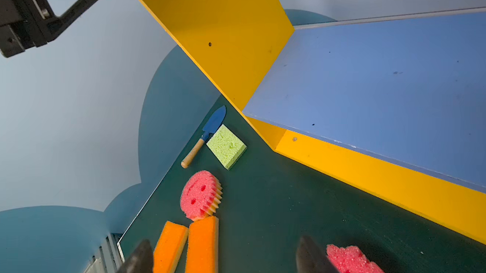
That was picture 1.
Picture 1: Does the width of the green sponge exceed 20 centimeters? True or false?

False

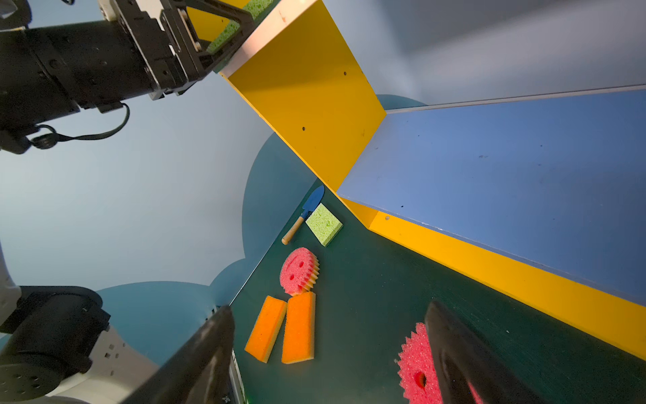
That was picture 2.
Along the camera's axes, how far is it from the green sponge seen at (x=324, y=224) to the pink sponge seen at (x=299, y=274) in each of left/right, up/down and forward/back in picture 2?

Left 5.8 centimeters, down 9.8 centimeters, back 7.2 centimeters

